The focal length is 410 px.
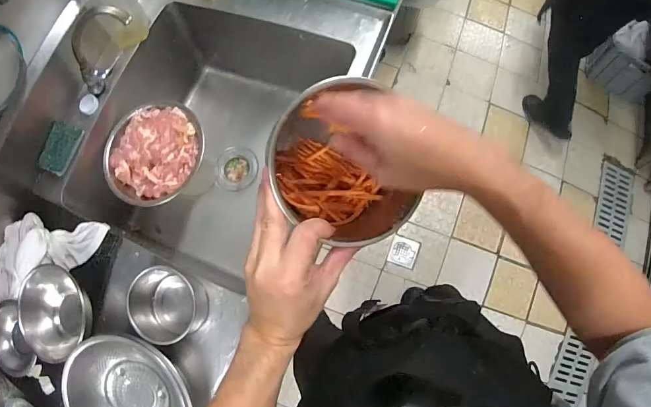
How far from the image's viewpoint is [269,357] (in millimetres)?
370

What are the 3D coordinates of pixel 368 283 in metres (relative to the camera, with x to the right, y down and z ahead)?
(0.171, 0.316, 1.578)

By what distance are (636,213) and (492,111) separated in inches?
37.15

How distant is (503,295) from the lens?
1.493 meters

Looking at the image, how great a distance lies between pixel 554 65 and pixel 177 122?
154.6 centimetres

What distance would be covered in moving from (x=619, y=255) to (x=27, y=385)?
3.284 ft

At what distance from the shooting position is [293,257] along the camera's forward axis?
1.114 feet

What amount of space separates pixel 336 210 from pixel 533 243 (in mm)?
215

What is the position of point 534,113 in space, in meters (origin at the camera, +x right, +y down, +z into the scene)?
(0.969, -0.412, 1.670)

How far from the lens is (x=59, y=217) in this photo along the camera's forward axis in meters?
0.678

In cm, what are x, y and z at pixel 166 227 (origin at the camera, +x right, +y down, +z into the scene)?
(-42.1, 6.5, 102.1)

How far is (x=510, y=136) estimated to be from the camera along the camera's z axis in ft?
5.487

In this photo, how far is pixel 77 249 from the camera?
2.211 feet

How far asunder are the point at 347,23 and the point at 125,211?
0.745 metres

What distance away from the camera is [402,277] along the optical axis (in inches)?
61.42

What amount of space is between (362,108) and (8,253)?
0.771 m

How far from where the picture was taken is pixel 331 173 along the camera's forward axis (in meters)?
0.451

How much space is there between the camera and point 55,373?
0.639 metres
